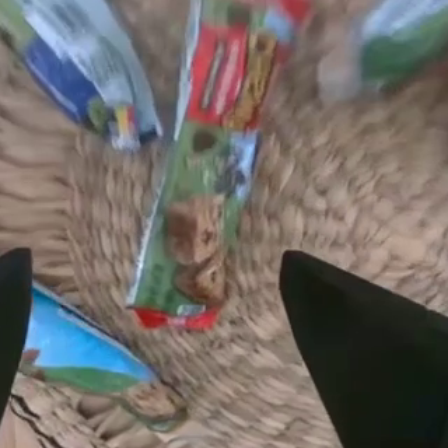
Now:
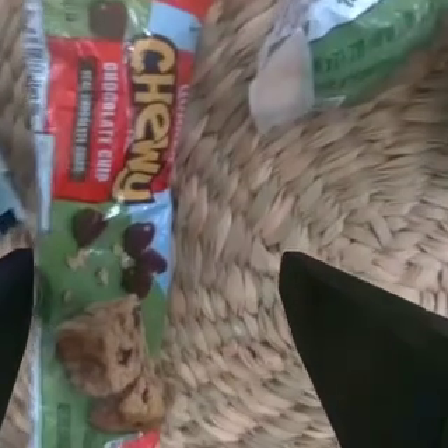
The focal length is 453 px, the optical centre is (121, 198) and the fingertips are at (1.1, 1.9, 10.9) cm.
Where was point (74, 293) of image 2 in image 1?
[185, 184]
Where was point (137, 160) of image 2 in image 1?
[240, 109]
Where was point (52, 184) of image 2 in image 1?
[185, 111]
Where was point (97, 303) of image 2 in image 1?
[197, 194]
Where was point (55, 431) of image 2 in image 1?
[148, 286]
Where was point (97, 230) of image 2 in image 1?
[208, 143]
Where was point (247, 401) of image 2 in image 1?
[281, 308]
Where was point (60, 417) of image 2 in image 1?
[154, 275]
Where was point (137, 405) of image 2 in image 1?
[207, 280]
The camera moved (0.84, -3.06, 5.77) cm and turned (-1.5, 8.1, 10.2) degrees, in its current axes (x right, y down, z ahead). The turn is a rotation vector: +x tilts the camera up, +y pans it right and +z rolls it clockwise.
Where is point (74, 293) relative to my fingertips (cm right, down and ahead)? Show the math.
Same point in image 1: (185, 184)
Lens distortion: small
With the camera's turn undone = (185, 184) rotated by (1.5, -8.1, -10.2) degrees = (116, 167)
Parallax in y = 167 - 293 = -126 px
Pixels from centre = 167 - 198 = -31 px
Depth = (focal length * move down - pixels from centre * move ahead) / parallax = (453 * (-3.06) - (-31) * 5.77) / (-126) = (-1386.18 - (-178.87)) / (-126) = -1207.31 / (-126) = 9.6 cm
Right of the camera = (x - centre x) * depth / focal length = (74 - 121) * 9.6 / 453 = -1.0 cm
Down from the camera = (y - centre y) * depth / focal length = (293 - 198) * 9.6 / 453 = 2.0 cm
Offset = (right, down, depth) - fingertips = (-1.0, 2.0, 9.6) - (1.1, 1.9, 10.9) = (-2.1, 0.1, -1.3) cm
Between the fingers? maybe
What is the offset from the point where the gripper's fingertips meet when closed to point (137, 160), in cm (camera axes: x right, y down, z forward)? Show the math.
Same point in image 1: (240, 109)
Lens distortion: small
With the camera's turn undone = (240, 109) rotated by (1.5, -8.1, -10.2) degrees = (156, 85)
Parallax in y = 85 - 160 = -75 px
Pixels from centre = 85 - 198 = -113 px
Depth = (focal length * move down - pixels from centre * move ahead) / parallax = (453 * (-3.06) - (-113) * 5.77) / (-75) = (-1386.18 - (-652.01)) / (-75) = -734.17 / (-75) = 9.8 cm
Right of the camera = (x - centre x) * depth / focal length = (137 - 121) * 9.8 / 453 = 0.3 cm
Down from the camera = (y - centre y) * depth / focal length = (160 - 198) * 9.8 / 453 = -0.8 cm
Offset = (right, down, depth) - fingertips = (0.3, -0.8, 9.8) - (1.1, 1.9, 10.9) = (-0.8, -2.7, -1.1) cm
Between the fingers? no
